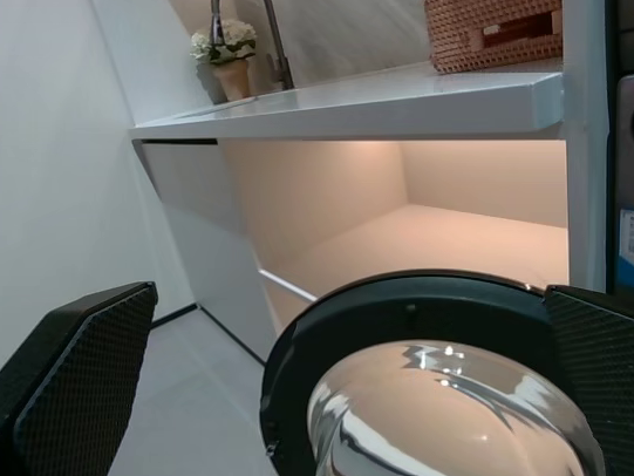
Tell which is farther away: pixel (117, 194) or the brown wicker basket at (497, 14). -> Pixel (117, 194)
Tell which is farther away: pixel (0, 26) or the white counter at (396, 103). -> Pixel (0, 26)
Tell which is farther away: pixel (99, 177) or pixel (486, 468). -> Pixel (99, 177)
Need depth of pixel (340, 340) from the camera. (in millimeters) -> 466 mm
